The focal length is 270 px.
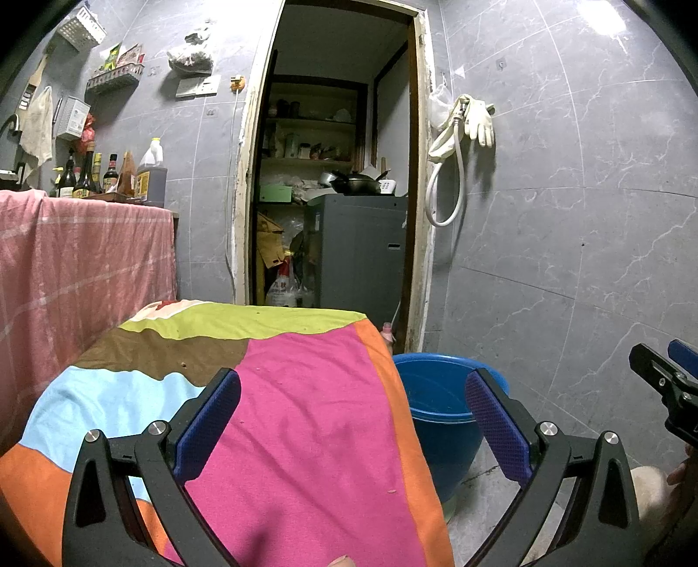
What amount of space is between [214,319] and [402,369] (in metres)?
0.405

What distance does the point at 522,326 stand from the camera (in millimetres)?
698

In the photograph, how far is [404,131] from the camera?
4.760ft

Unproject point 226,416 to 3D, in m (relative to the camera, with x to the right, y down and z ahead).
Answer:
(-0.051, 0.050, 0.093)

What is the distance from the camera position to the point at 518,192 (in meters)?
0.683

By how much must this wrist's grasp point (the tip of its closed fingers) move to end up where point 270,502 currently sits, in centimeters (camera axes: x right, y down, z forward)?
(-5.5, 10.8, 0.6)

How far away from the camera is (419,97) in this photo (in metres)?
0.918

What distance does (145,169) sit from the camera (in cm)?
56.5

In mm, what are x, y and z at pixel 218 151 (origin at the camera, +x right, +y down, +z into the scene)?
(-456, -492, 750)

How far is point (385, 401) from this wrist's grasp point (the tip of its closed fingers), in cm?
15.8

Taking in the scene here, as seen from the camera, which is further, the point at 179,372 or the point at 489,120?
the point at 489,120

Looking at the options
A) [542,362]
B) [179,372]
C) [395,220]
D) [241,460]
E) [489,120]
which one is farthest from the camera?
[395,220]

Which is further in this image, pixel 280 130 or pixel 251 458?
pixel 280 130

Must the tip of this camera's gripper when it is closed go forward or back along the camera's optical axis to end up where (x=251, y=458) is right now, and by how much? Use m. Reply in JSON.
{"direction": "forward", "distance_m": 0.039}

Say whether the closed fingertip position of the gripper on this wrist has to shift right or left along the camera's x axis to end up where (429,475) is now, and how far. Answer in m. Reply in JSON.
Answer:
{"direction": "right", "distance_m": 0.070}

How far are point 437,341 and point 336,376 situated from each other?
0.953m

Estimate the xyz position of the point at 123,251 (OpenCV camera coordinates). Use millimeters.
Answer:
(-483, -90, 411)

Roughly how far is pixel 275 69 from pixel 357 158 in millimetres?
1119

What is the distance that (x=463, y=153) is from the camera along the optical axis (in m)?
0.921

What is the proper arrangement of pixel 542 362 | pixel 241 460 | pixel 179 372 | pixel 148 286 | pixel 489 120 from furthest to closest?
pixel 489 120 > pixel 542 362 > pixel 148 286 > pixel 179 372 > pixel 241 460

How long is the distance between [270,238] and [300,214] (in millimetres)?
363

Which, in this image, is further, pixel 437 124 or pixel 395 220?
pixel 395 220

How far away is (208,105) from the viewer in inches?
26.86

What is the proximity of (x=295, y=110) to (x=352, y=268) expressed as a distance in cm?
159.5

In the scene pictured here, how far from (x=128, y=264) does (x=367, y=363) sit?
54.4cm

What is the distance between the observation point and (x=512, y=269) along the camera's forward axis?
0.739 m

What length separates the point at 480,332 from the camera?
899 millimetres
